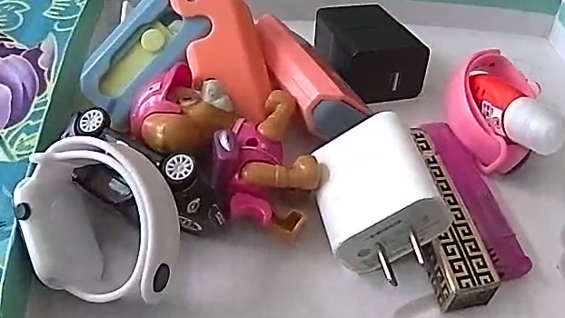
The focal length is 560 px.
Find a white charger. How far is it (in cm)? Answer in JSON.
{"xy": [380, 204], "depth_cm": 17.6}
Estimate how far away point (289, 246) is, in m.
0.206
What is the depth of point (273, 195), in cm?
19.9
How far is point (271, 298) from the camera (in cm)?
19.3
